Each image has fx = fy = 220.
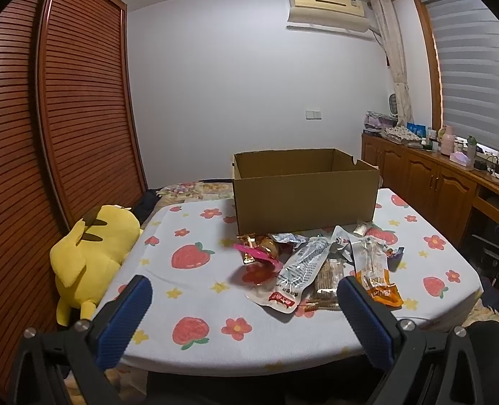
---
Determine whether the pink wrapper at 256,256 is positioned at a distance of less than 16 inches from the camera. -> yes
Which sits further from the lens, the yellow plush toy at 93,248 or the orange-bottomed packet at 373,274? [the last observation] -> the yellow plush toy
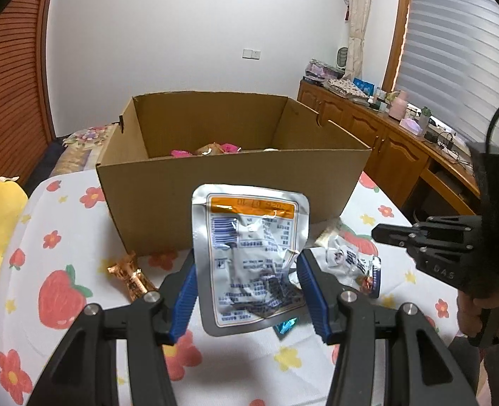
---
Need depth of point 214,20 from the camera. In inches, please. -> 53.2 inches
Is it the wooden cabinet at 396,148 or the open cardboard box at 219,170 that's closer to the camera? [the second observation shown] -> the open cardboard box
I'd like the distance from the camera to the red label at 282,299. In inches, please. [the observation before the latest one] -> 10.6 inches
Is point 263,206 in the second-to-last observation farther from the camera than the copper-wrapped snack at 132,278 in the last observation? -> yes
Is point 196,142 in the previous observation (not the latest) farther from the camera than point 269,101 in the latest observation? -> yes
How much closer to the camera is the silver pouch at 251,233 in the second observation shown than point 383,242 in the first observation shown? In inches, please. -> 8.9 inches
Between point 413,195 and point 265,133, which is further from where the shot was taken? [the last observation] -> point 413,195
